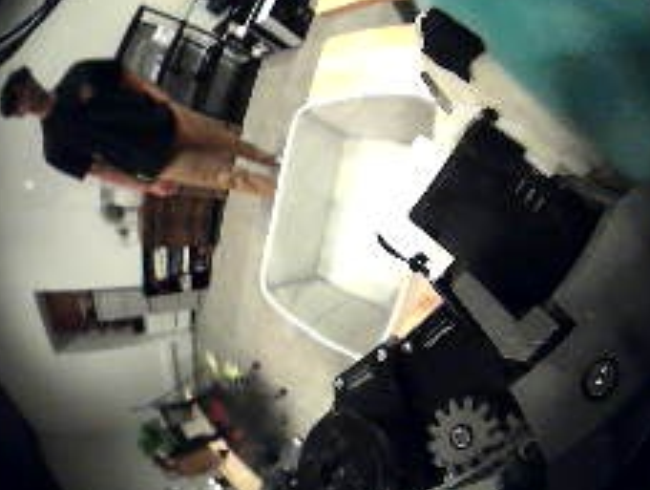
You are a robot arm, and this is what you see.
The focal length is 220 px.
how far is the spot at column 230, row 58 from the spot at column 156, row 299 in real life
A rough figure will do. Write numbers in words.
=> Three hundred one centimetres
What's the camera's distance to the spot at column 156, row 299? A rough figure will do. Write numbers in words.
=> Two hundred thirteen centimetres
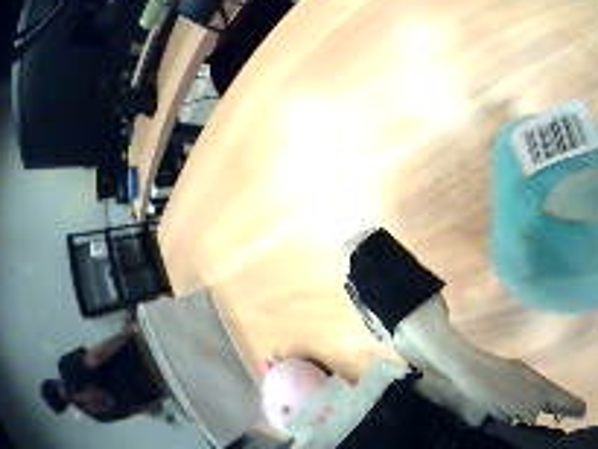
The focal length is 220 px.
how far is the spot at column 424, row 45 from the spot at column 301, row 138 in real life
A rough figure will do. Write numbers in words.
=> Sixteen centimetres
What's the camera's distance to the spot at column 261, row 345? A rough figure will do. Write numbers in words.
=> Thirty-nine centimetres
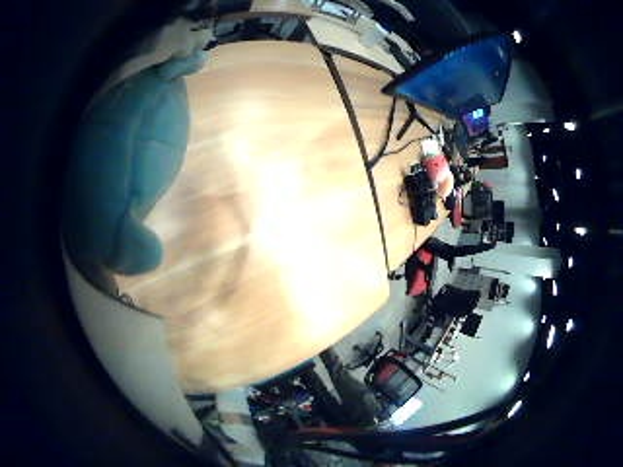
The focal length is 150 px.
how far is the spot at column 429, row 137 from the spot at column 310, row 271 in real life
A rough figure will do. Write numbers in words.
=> Eighty centimetres
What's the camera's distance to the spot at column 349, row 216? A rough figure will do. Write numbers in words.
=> Twenty-nine centimetres
